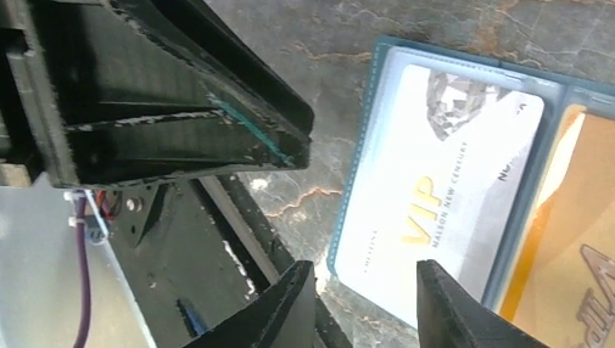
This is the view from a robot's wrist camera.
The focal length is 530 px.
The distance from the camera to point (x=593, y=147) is 14.1 centimetres.
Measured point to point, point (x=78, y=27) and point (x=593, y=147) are 15.7 centimetres apart.
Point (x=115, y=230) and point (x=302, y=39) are 23.9 centimetres apart.
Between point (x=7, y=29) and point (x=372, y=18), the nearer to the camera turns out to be point (x=7, y=29).
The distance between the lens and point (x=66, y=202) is 50.2 centimetres.
